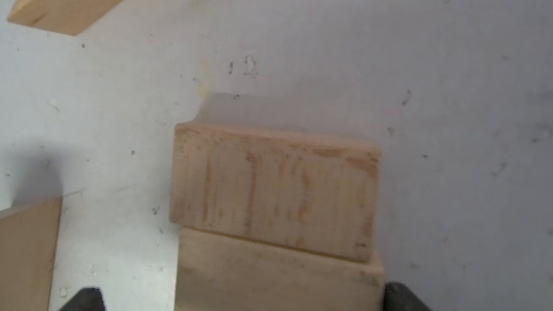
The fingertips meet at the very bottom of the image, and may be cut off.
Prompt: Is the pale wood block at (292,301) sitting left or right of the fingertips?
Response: right

